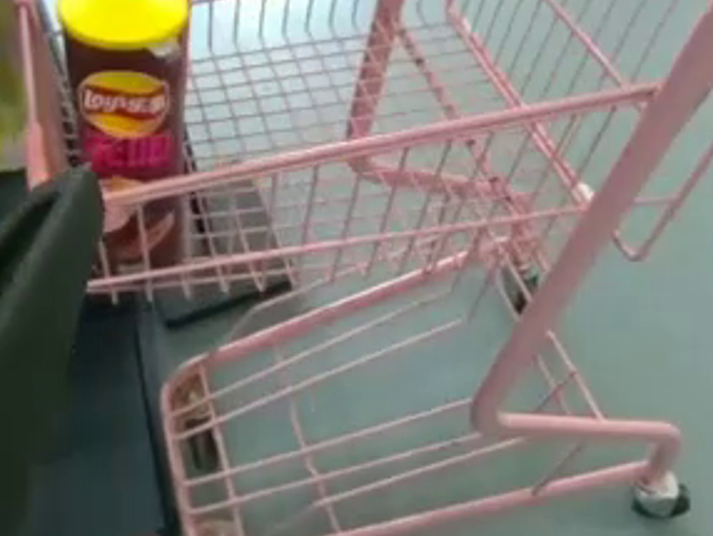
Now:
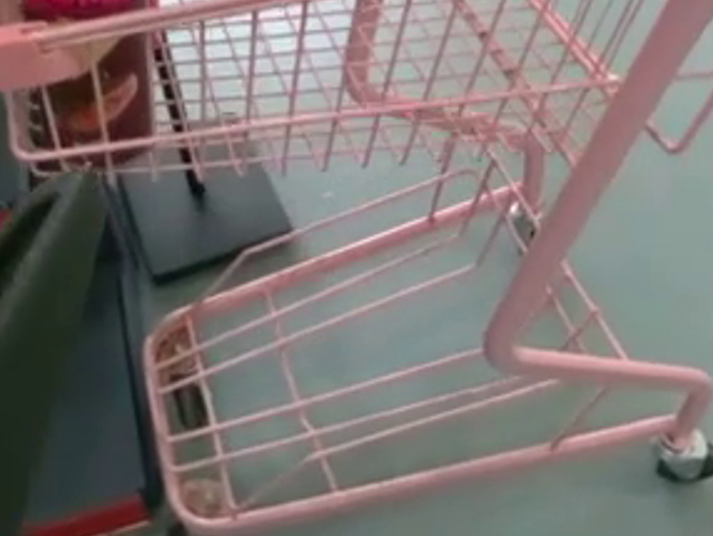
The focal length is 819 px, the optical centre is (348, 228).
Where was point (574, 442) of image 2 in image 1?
[557, 486]
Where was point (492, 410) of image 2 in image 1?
[483, 451]
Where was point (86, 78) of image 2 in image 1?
[132, 219]
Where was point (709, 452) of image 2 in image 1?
[680, 492]
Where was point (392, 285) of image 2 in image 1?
[390, 331]
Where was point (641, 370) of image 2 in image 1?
[614, 427]
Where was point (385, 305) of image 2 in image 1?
[383, 351]
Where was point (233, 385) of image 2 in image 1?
[243, 431]
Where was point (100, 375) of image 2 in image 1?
[121, 423]
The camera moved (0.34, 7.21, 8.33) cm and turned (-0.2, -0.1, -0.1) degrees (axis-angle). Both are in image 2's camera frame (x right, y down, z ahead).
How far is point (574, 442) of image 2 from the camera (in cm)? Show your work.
Match in image 1: (557, 486)
Lens distortion: small
Corrected for the turn = (557, 486) rotated by (0.2, 0.1, 0.1) degrees = (558, 483)
Shift in y = 483 − 442 = 41 px
Pixels from centre = 483 − 228 = 255 px
Depth = (focal length × move down − pixels from centre × move ahead) ÷ shift = (819 × 7.21 − 255 × 8.33) ÷ 41 = (5904.99 − 2124.15) ÷ 41 = 3780.84 ÷ 41 = 92.2 cm
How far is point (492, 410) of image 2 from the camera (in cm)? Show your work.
Match in image 1: (483, 451)
Lens distortion: small
Corrected for the turn = (483, 451) rotated by (0.2, 0.1, 0.1) degrees = (484, 448)
Shift in y = 448 − 410 = 38 px
Pixels from centre = 448 − 228 = 220 px
Depth = (focal length × move down − pixels from centre × move ahead) ÷ shift = (819 × 7.21 − 220 × 8.33) ÷ 38 = (5904.99 − 1832.6) ÷ 38 = 4072.39 ÷ 38 = 107.2 cm
